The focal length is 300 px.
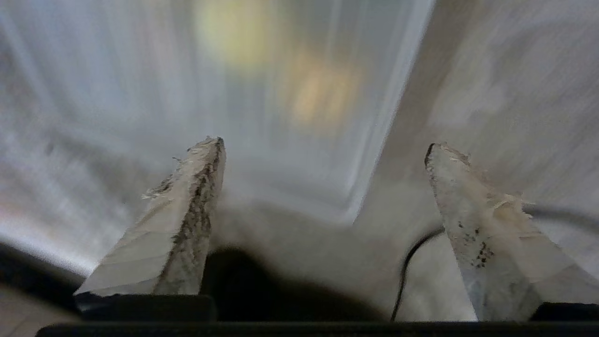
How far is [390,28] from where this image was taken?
0.21m

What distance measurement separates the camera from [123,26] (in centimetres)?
28.3

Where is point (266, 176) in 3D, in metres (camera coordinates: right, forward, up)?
(-0.039, 0.352, -0.009)

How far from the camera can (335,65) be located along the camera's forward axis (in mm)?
237

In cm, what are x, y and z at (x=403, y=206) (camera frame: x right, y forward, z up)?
(10.6, 31.0, -3.9)

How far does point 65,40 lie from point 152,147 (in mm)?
145

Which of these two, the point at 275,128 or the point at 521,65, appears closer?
the point at 521,65

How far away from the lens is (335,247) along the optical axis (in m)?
0.40

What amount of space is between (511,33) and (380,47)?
3.16 inches

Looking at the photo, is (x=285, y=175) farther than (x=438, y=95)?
Yes

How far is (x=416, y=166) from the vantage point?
0.27 meters

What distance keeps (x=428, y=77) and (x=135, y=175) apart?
0.42 m

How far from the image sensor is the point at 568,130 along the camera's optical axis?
0.21 meters

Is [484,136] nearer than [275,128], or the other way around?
[484,136]

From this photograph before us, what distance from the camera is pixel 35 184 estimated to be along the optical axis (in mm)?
613

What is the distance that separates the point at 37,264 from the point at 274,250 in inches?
48.69

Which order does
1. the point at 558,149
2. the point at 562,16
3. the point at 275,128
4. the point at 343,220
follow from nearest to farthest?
the point at 562,16
the point at 558,149
the point at 275,128
the point at 343,220

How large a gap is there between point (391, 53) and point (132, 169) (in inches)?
15.74

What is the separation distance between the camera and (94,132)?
41.7 centimetres

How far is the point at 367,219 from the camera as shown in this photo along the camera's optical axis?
0.34 metres

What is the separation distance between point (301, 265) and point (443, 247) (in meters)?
0.21

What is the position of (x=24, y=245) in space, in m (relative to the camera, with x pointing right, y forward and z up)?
(-0.938, 1.010, -0.264)

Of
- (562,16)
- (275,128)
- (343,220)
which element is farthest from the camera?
(343,220)
